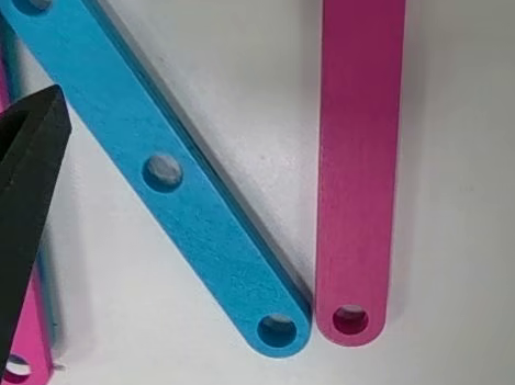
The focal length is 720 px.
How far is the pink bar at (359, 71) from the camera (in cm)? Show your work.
Physical span ~ 1.7 cm
Opposite edges: (322, 70), (401, 73)
Apparent span = sqrt((401 - 322)**2 + (73 - 70)**2) = 79 px
Depth = focal length * physical span / apparent span = 720 * 1.7 / 79 = 15.5 cm
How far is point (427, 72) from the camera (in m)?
0.16
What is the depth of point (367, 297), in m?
0.18
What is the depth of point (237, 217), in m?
0.17
